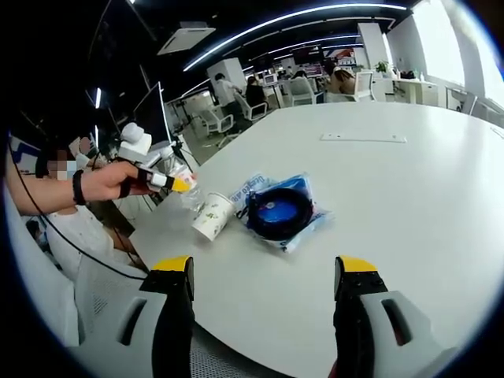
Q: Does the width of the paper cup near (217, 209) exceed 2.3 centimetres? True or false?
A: True.
